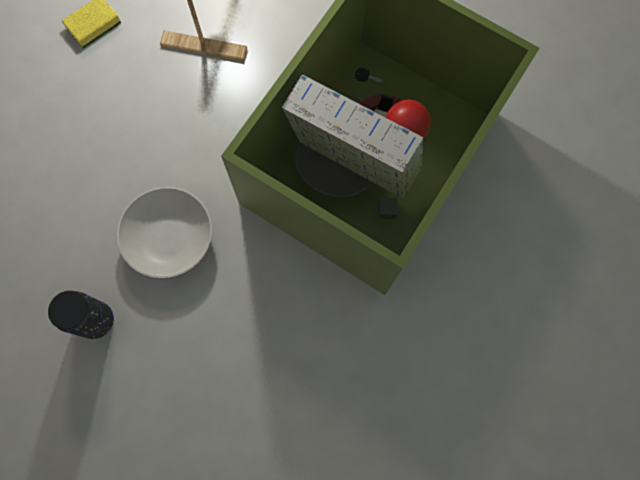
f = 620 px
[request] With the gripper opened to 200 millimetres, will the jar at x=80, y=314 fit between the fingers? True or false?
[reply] true
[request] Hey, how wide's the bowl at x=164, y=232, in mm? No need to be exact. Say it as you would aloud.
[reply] one hundred fifty-six millimetres
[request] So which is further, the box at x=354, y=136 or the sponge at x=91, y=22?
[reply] the sponge
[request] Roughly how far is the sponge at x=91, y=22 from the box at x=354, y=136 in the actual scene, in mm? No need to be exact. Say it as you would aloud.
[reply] five hundred ninety-five millimetres
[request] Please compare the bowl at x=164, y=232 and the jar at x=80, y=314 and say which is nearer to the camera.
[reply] the jar
